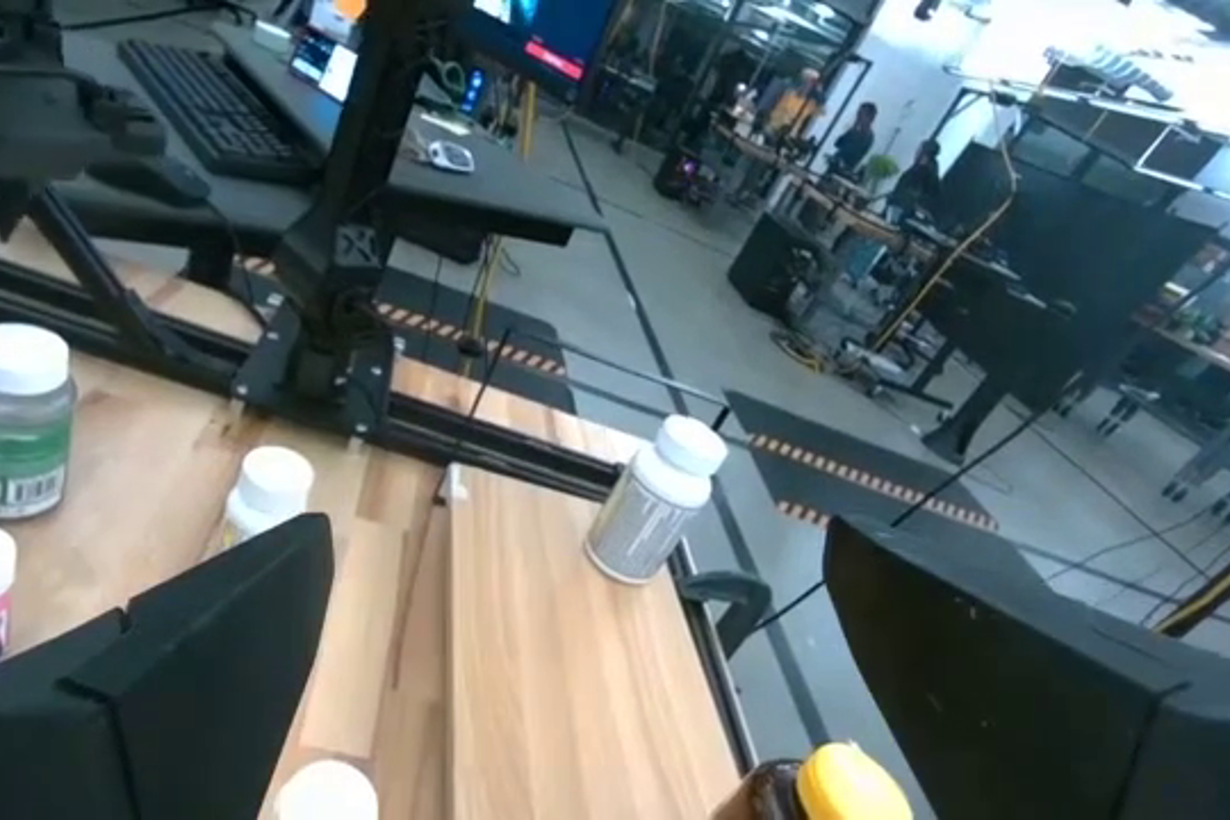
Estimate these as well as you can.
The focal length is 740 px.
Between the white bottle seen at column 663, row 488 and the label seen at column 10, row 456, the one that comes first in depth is the label.
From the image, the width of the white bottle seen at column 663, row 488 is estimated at 6.0 cm.
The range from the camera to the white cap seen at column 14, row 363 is 41.7 cm.
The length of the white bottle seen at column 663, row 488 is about 14.0 cm.
